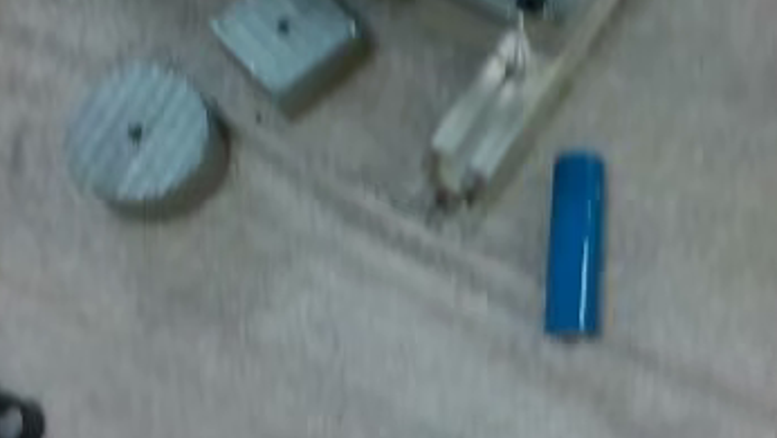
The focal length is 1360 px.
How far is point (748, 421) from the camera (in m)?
0.46
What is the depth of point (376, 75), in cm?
50.2
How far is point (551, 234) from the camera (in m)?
0.47
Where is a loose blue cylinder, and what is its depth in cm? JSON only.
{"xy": [573, 245], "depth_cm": 46.3}
